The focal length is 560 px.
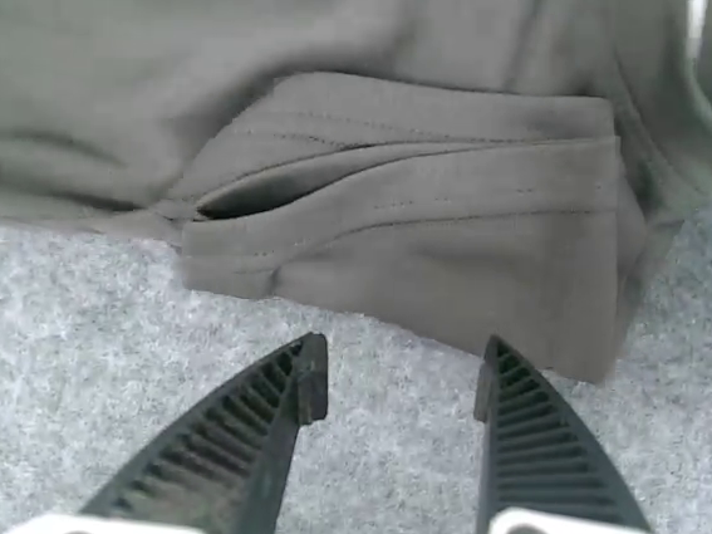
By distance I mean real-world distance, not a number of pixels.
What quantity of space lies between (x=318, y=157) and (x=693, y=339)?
0.139m

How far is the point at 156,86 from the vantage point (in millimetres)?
162

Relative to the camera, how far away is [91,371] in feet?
0.562

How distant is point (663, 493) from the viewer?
0.196 m

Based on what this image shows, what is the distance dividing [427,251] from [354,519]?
9.0cm

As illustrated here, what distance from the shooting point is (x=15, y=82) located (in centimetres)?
15.8

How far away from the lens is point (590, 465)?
3.51 inches

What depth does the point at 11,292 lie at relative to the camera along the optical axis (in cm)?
16.6

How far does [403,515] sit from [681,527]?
100 mm

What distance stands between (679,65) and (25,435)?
21.5 centimetres

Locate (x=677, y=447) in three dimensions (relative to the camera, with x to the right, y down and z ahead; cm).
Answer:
(11.0, 6.2, 19.4)

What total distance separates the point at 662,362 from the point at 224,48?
0.171 metres

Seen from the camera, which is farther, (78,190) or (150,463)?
(78,190)

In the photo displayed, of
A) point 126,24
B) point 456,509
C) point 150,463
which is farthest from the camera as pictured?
point 456,509

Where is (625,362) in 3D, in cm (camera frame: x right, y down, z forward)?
(9.0, 3.2, 18.8)

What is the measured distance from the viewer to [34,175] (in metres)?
0.162

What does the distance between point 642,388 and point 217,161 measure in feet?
0.511

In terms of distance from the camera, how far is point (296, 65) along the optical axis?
0.165 meters

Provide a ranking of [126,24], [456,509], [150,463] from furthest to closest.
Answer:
[456,509] → [126,24] → [150,463]

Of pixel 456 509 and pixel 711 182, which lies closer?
pixel 711 182

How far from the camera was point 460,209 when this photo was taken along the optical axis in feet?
0.553

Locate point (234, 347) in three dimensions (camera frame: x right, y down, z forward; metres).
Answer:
(-0.037, 0.025, 0.174)
